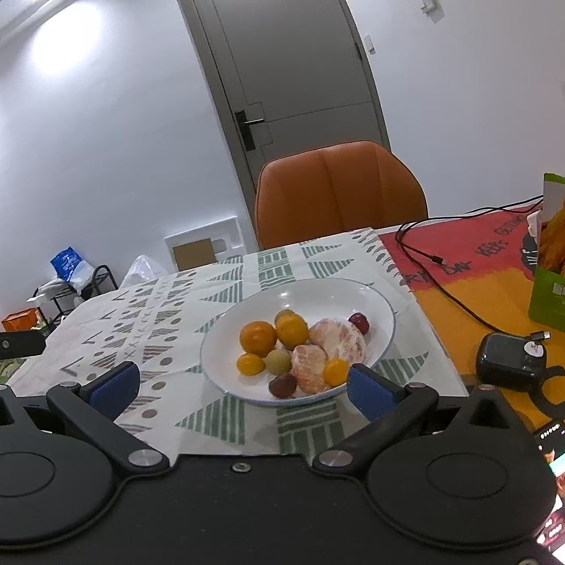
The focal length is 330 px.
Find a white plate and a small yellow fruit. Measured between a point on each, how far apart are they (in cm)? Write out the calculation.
White plate: pixel (315, 299), depth ≈ 39.3 cm
Small yellow fruit: pixel (250, 363), depth ≈ 32.8 cm
Gap in the image plane ≈ 10.4 cm
Depth gap = 39.3 − 32.8 = 6.5 cm
Straight-line distance = √(gap in the image plane² + depth gap²) = √(10.4² + 6.5²) = 12.3 cm
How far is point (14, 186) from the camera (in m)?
1.820
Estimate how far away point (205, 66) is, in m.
1.464
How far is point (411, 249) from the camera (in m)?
0.462
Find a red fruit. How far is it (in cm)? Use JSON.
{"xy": [358, 320], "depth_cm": 31.8}
